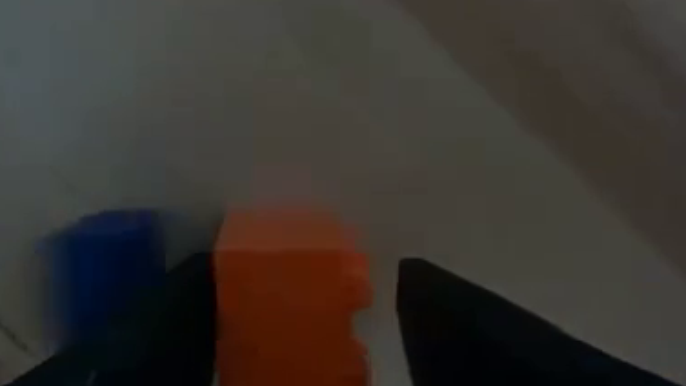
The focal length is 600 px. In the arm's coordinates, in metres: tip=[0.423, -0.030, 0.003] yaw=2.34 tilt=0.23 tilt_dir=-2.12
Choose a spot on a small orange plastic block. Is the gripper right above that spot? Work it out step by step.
Small orange plastic block: pixel (292, 323)
Where the gripper would land: (315, 277)
Offset right in the image ~ -0.004 m
Offset up in the image ~ 0.002 m
Image right, in the arm's axes = (cos(yaw), sin(yaw)) = (cos(2.34), sin(2.34)) = (-0.696, 0.718)
Image up, in the arm's axes = (-sin(yaw), cos(yaw)) = (-0.718, -0.696)
Move = offset right * image right + offset up * image up = -0.004 * (-0.696, 0.718) + 0.002 * (-0.718, -0.696) = (0.001, -0.004) m
New position = tip + move = (0.423, -0.030) + (0.001, -0.004) = (0.424, -0.034) m
Length of the move = sqrt(0.001**2 + (-0.004)**2) = 0.004 m
Lined up (within 0.02 m)? 0.004 < 0.02, so yes
